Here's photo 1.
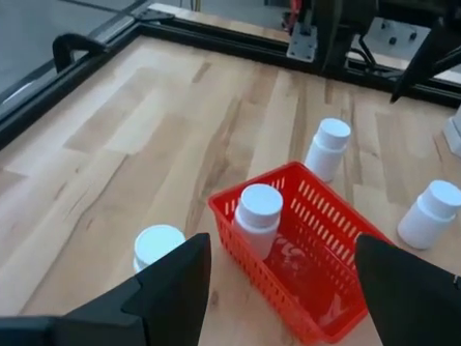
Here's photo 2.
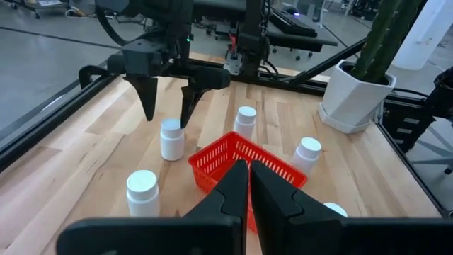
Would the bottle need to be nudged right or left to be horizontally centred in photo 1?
left
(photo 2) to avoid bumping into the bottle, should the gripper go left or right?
right
